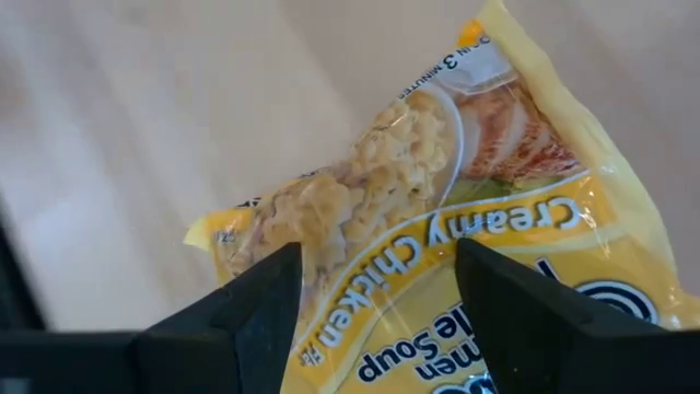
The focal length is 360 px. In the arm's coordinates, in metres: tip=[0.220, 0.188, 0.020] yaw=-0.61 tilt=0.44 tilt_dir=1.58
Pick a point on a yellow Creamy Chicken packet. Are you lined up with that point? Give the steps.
Yellow Creamy Chicken packet: pixel (438, 219)
Spot straight below the gripper: (383, 257)
Offset right in the picture ~ 0.016 m
Offset up in the picture ~ 0.012 m
Picture right, in the arm's axes = (cos(yaw), sin(yaw)) = (cos(-0.61), sin(-0.61)) = (0.820, -0.573)
Picture up, in the arm's axes = (-sin(yaw), cos(yaw)) = (0.573, 0.820)
Move = offset right * picture right + offset up * picture up = 0.016 * (0.820, -0.573) + 0.012 * (0.573, 0.820) = (0.020, 0.001) m
New position = tip + move = (0.220, 0.188) + (0.020, 0.001) = (0.240, 0.189) m
Distance to move = sqrt(0.020**2 + 0.001**2) = 0.02002 m
Lined up (within 0.02 m)? 0.02002 >= 0.02, so no
